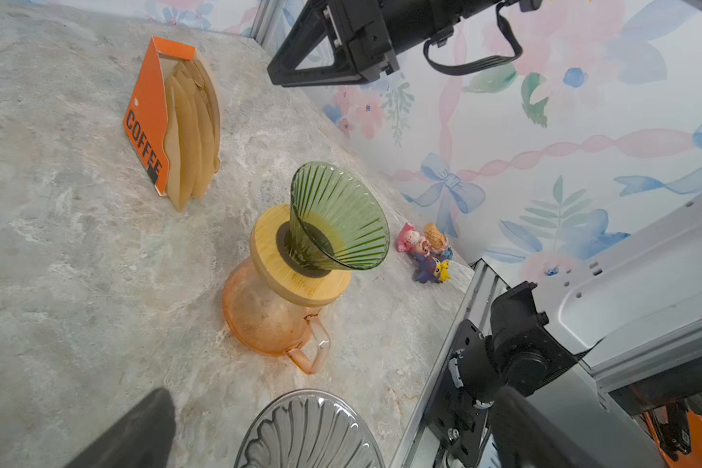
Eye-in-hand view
> Which way should you move, and how far in each direction, so you point directly at the orange box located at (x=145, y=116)? Measure in centimetres. Roughly is fine. Format: JSON Count right and down as positive.
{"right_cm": -21, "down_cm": -1}
> Forward distance along the gripper's pointing direction, fingertips to the green ribbed dripper? Measure in centimetres. Roughly is fine. Format: JSON
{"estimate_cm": 21}
> How far is it, along the gripper's heading, from the fingertips to the orange box? Measure in centimetres. Roughly is fine. Format: JSON
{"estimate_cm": 32}
